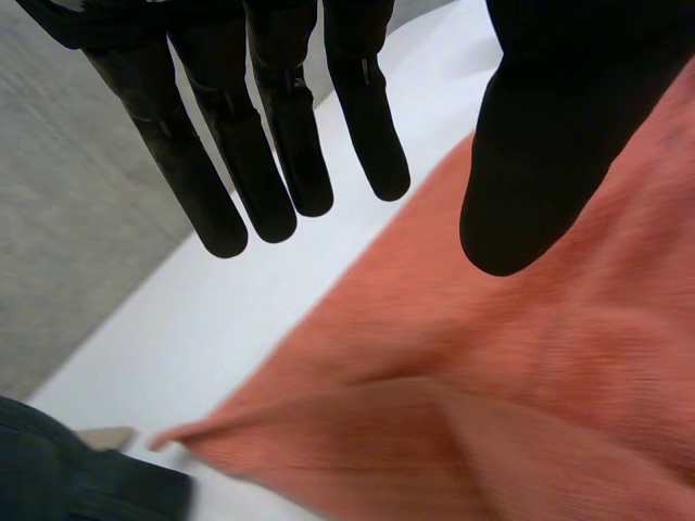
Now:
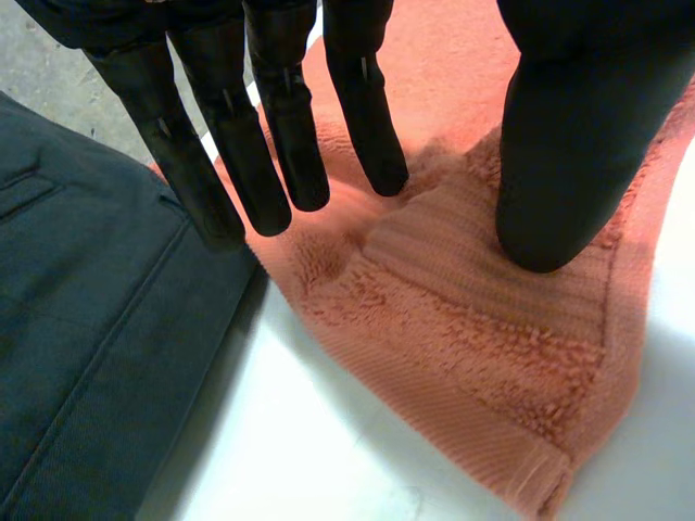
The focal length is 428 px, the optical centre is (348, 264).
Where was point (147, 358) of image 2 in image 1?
out of view
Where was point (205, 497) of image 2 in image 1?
out of view
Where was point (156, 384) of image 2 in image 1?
out of view
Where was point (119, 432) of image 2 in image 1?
out of view
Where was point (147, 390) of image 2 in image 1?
out of view
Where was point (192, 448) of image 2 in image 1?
out of view
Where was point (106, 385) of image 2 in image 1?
out of view
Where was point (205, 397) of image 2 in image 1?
out of view
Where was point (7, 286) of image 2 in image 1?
out of view
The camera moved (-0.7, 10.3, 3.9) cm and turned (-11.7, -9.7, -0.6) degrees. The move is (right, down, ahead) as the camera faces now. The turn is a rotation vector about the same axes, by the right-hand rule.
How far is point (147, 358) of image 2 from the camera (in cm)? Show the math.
Match in image 1: out of view, so can't triangulate
Depth: about 16.5 cm
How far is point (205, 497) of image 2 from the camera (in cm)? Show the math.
Match in image 1: out of view, so can't triangulate
Depth: about 16.7 cm
